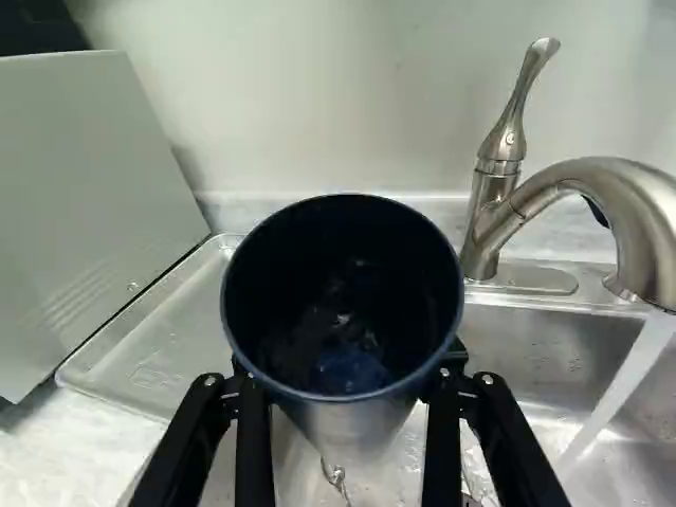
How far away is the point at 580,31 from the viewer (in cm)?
27.1

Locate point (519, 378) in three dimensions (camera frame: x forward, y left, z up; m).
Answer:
(0.367, -0.279, -0.192)

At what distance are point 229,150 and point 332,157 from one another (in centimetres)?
19.5

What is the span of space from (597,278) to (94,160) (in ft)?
2.22

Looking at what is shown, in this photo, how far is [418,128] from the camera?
373mm

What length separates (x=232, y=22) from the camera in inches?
14.12

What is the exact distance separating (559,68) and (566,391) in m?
0.44

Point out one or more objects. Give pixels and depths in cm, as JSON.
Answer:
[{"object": "faucet", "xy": [634, 215], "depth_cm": 12.1}, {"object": "microwave", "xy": [94, 211], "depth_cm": 32.4}, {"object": "dark blue cup", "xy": [344, 317], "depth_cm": 16.6}, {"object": "sink", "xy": [517, 344], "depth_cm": 34.2}]

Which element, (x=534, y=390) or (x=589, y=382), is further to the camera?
(x=534, y=390)

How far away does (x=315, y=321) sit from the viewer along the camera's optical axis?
16.1cm

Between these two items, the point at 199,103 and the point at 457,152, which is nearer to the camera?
the point at 457,152

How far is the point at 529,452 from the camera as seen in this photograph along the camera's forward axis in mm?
83

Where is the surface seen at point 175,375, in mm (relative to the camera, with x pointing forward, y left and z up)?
(299, 193, -145)

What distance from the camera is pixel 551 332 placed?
320 mm

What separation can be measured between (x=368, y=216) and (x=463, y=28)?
1.098 feet

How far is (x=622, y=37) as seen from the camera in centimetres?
26.2

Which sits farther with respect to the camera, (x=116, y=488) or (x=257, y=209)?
(x=257, y=209)

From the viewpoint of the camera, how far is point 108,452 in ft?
0.76
